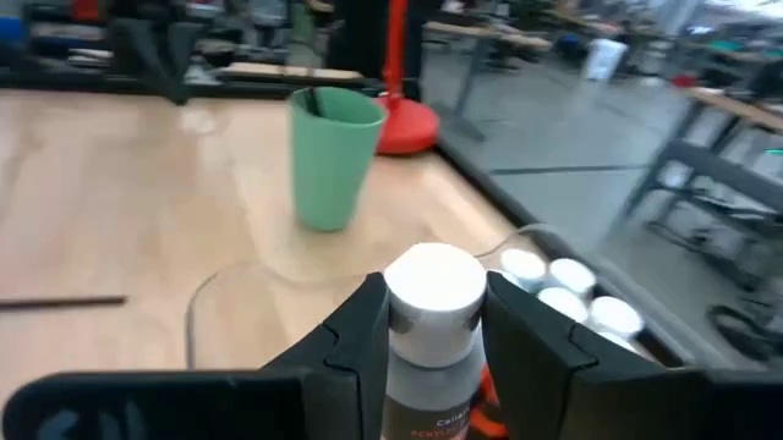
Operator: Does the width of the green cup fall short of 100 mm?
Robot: Yep
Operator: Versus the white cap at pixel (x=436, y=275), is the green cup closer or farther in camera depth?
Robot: Farther
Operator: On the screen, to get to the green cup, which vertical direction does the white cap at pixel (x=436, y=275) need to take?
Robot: Up
